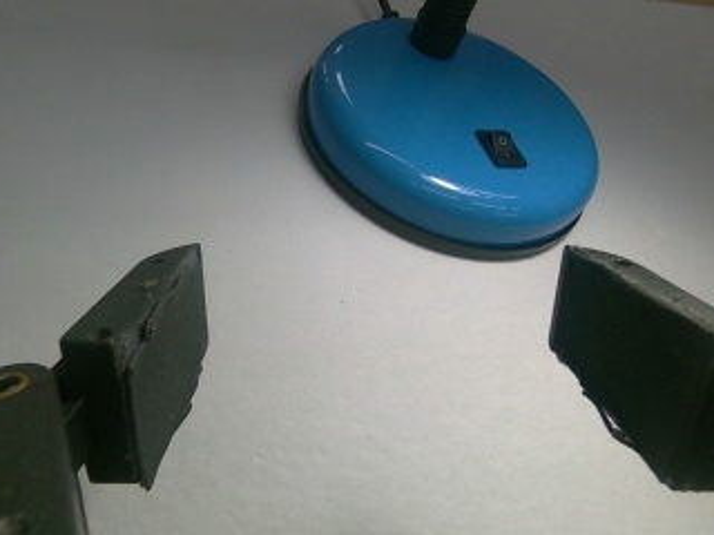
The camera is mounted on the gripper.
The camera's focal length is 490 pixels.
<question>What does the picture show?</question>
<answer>Two dark gripper jaws are held open over a pale surface, with a round, glossy object with a flexible black neck beyond them.</answer>
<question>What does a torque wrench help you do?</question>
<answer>It helps you tighten a bolt or nut to a set torque.</answer>
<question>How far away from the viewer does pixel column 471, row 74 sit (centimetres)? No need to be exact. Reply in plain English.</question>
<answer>The estimated depth of pixel column 471, row 74 from the camera is 23cm.</answer>
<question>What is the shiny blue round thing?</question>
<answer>Probably the base of a desk lamp.</answer>
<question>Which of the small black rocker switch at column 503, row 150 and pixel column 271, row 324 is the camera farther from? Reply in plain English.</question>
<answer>In this photo, of the small black rocker switch at column 503, row 150 and pixel column 271, row 324, the more distant one is the small black rocker switch at column 503, row 150.</answer>
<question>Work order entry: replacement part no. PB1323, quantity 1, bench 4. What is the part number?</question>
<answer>The part number is PB1323.</answer>
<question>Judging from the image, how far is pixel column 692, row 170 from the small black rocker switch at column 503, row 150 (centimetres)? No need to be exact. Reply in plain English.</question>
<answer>Between pixel column 692, row 170 and the small black rocker switch at column 503, row 150, the distance is 16cm.</answer>
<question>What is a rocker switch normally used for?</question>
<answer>It is used to turn an electrical device on or off.</answer>
